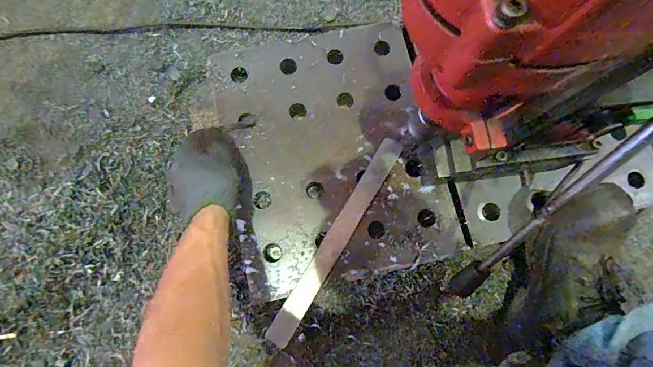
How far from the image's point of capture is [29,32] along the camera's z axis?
64.5 centimetres

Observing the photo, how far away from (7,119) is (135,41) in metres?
0.251

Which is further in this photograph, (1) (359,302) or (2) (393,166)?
(1) (359,302)

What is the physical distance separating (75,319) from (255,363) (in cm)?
27.5

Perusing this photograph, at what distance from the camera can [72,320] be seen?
1.761ft

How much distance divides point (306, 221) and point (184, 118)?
0.963 feet

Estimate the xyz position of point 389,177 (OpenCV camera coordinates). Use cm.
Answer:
(9.1, -0.9, 52.4)

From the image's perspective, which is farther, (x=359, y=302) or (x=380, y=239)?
(x=359, y=302)

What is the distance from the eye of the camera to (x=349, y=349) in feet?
1.890

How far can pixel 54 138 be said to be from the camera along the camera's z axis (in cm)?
60.7

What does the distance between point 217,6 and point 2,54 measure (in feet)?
1.255

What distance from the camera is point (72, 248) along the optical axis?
53.6 cm

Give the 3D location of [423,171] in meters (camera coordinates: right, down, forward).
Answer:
(0.139, -0.017, 0.520)

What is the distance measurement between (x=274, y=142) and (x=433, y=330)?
0.386m

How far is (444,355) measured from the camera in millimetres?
573

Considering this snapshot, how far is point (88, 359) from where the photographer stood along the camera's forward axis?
55.2cm

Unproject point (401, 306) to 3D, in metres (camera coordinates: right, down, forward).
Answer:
(0.120, 0.197, 0.579)

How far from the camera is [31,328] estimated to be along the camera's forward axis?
0.536 metres

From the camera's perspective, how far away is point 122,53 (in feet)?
2.116

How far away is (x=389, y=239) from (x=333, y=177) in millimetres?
117
